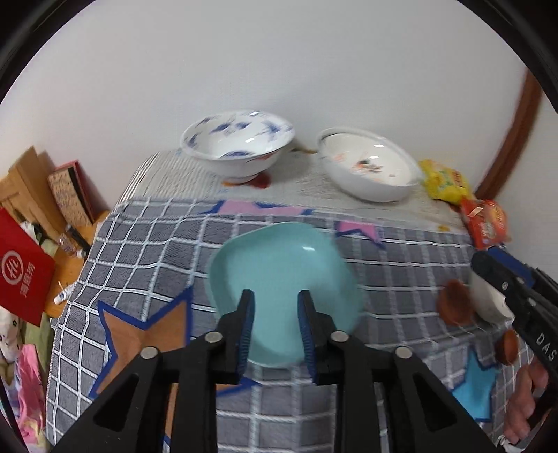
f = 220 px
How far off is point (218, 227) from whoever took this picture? Maybe 27.3 centimeters.
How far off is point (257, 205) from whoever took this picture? Maybe 30.9 centimeters.
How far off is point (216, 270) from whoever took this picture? Maybe 21.8 centimeters.
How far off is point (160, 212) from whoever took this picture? Maybe 29.5 centimeters.
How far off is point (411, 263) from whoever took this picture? Maybe 27.4 centimeters.
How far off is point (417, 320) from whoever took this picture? Maybe 22.2 centimeters.
